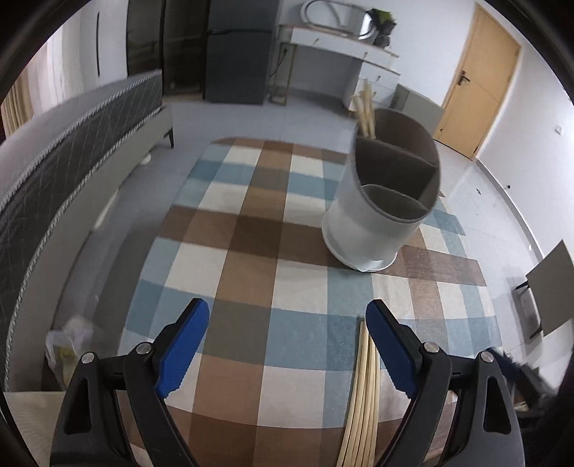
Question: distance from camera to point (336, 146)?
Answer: 1232mm

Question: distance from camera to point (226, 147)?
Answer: 408mm

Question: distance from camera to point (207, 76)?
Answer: 1236mm

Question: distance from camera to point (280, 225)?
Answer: 302mm

